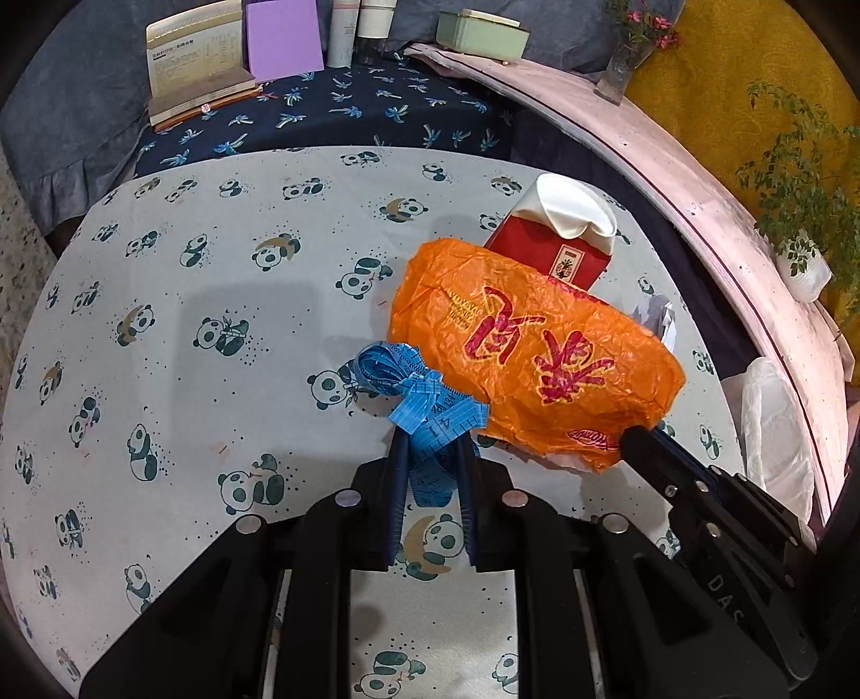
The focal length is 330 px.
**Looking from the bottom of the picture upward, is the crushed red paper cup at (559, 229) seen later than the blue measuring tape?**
Yes.

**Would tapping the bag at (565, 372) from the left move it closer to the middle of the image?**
No.

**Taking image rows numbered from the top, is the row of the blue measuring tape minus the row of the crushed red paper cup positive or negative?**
Positive.

